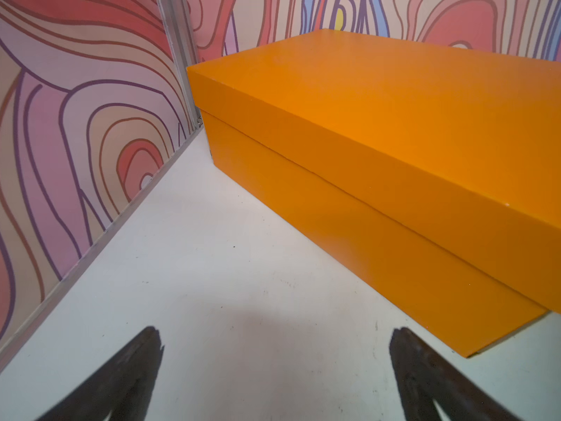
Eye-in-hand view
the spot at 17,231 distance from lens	21.6 cm
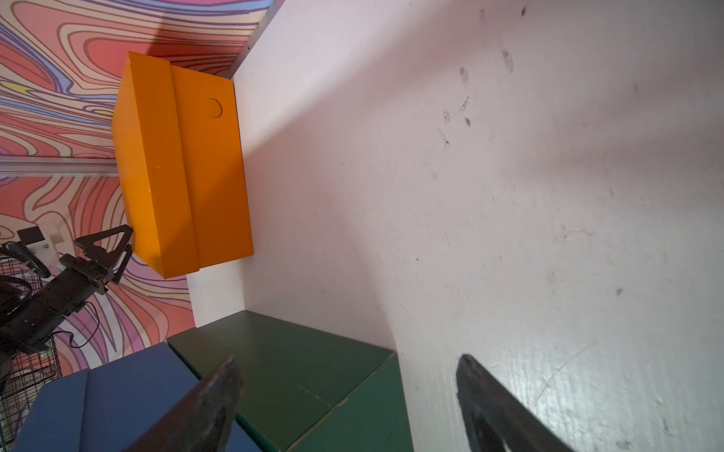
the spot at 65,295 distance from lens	43.2 cm
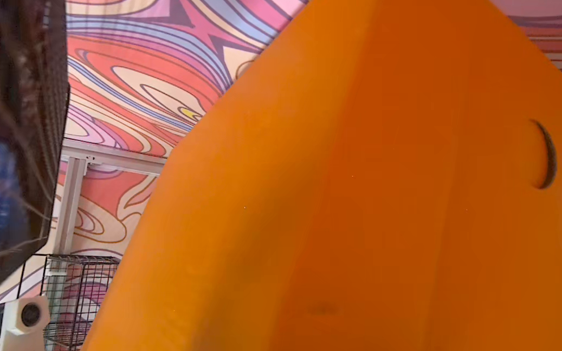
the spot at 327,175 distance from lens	8.9 cm
